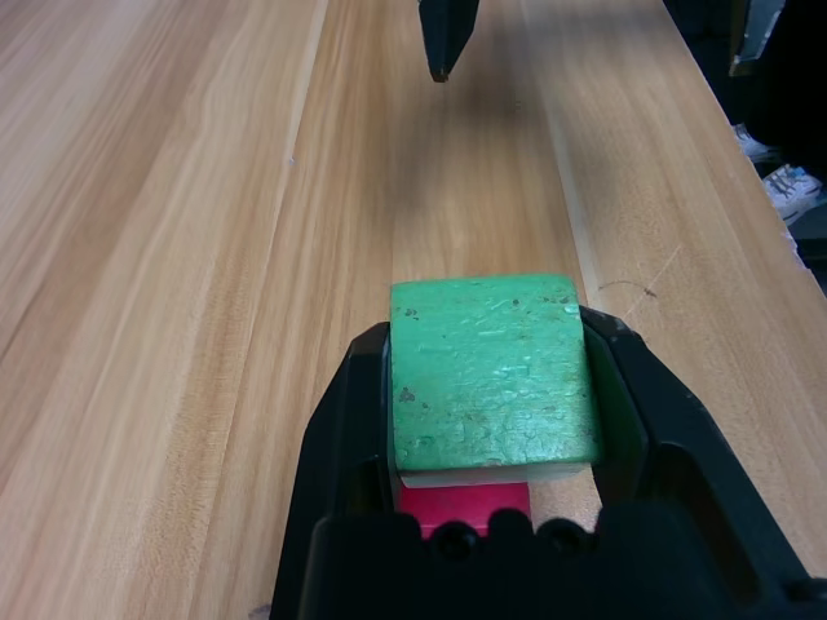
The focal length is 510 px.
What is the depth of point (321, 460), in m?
0.084
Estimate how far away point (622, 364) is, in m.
0.097
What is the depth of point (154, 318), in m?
0.222
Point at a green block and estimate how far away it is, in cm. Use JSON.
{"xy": [491, 372], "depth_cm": 10.8}
